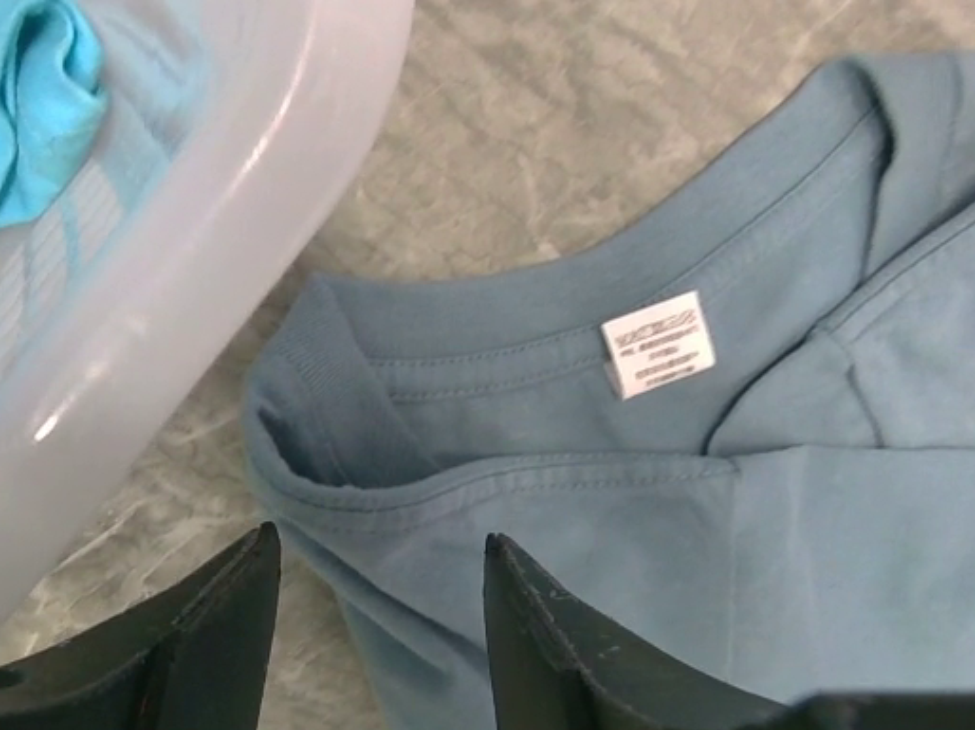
estimated width of the small white label seen at x=659, y=342: 0.027 m
proximity winner the small white label seen at x=659, y=342 vs the slate blue-grey t-shirt seen at x=793, y=512: The small white label
direct distance the white plastic basket seen at x=177, y=247–the small white label seen at x=659, y=342: 0.151 m
the white plastic basket seen at x=177, y=247 camera distance: 0.070 m
